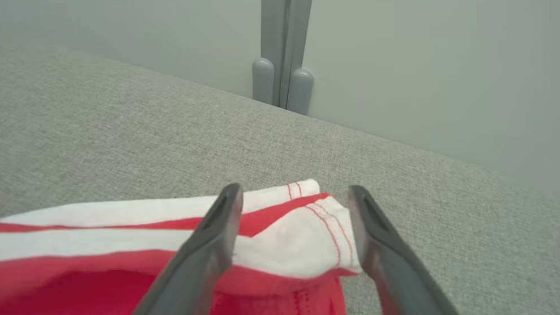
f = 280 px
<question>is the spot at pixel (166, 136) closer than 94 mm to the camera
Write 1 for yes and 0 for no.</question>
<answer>0</answer>
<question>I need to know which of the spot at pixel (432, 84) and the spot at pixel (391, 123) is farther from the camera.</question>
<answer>the spot at pixel (391, 123)</answer>
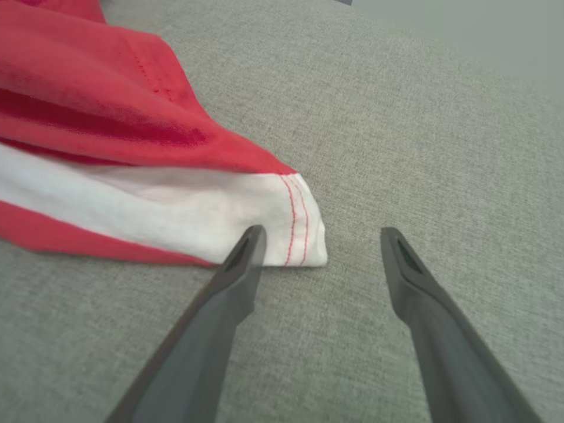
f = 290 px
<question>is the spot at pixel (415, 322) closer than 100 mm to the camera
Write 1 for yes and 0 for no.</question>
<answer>1</answer>
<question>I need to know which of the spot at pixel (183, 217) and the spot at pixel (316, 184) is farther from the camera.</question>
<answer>the spot at pixel (316, 184)</answer>
